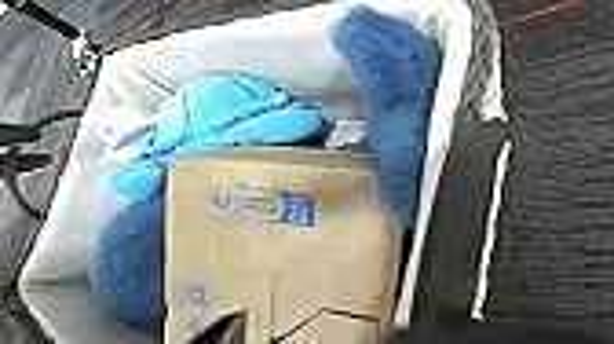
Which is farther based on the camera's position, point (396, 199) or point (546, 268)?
point (546, 268)

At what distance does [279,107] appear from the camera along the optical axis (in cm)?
28.5

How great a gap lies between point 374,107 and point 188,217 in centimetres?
12.3

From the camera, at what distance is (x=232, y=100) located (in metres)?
0.28

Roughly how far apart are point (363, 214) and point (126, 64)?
1.069 ft

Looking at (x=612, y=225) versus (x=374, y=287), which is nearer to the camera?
(x=374, y=287)

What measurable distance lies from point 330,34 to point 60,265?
35.6cm

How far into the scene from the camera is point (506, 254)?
0.836 ft

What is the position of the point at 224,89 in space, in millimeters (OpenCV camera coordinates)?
(-64, -75, 281)

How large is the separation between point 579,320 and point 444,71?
0.700 ft

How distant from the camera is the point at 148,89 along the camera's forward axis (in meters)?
0.38

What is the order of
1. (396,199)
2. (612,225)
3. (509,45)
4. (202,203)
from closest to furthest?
(396,199) < (202,203) < (612,225) < (509,45)

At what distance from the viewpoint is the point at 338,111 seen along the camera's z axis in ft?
1.05

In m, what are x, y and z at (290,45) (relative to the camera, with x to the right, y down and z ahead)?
(-0.005, -0.094, 0.231)

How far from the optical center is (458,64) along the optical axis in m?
0.14

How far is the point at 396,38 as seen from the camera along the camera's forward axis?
6.57 inches

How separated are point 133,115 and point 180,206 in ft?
0.72

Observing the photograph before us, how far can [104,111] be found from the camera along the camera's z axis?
1.154 ft

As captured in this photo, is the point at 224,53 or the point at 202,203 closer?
the point at 202,203

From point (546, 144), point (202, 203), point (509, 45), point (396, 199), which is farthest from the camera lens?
point (509, 45)

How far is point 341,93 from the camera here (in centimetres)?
27.8

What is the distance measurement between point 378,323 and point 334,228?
0.06 metres

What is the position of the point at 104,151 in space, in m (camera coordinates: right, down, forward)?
(-0.212, -0.025, 0.348)
